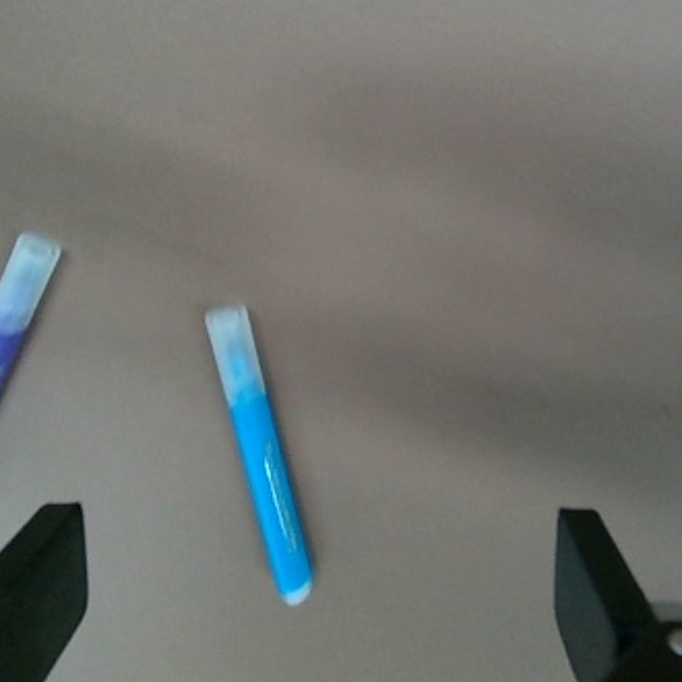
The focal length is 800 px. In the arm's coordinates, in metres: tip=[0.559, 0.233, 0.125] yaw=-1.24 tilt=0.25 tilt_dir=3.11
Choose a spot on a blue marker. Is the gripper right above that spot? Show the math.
Blue marker: pixel (228, 325)
Going straight down, the gripper lands at: (380, 279)
Error right in the image: about -0.056 m
Error up in the image: about -0.018 m
Image right, in the arm's axes = (cos(yaw), sin(yaw)) = (cos(-1.24), sin(-1.24)) = (0.325, -0.946)
Image up, in the arm's axes = (-sin(yaw), cos(yaw)) = (0.946, 0.325)
Move = error right * image right + error up * image up = -0.056 * (0.325, -0.946) + (-0.018) * (0.946, 0.325) = (-0.035, 0.047) m
Goal = tip + move = (0.559, 0.233) + (-0.035, 0.047) = (0.524, 0.280) m
Length of the move = sqrt((-0.035)^2 + 0.047^2) = 0.059 m
Lined up (within 0.02 m)? 0.059 >= 0.02, so no
